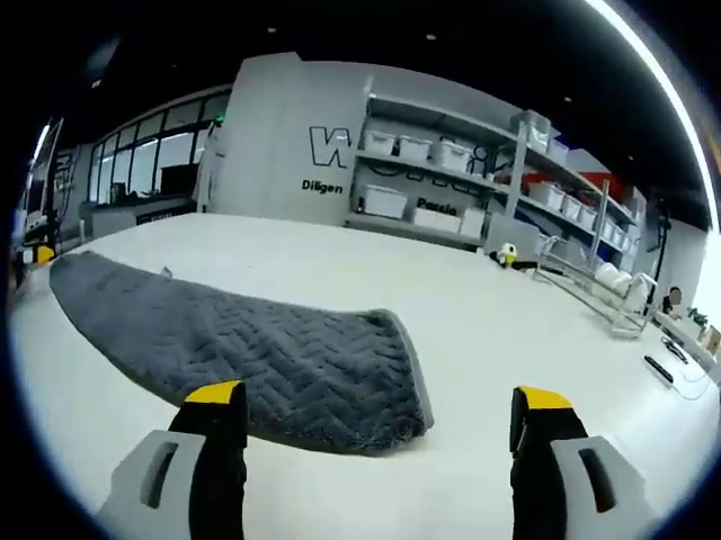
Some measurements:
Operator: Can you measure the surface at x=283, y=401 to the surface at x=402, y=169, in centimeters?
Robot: About 260.9 centimeters, straight-line.
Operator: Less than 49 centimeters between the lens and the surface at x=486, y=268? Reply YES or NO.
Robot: NO
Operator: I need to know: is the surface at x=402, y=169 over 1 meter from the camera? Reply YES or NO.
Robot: YES
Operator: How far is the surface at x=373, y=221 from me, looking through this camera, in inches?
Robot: 81.0 inches or so.
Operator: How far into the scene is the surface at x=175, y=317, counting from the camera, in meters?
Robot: About 0.182 meters from the camera.
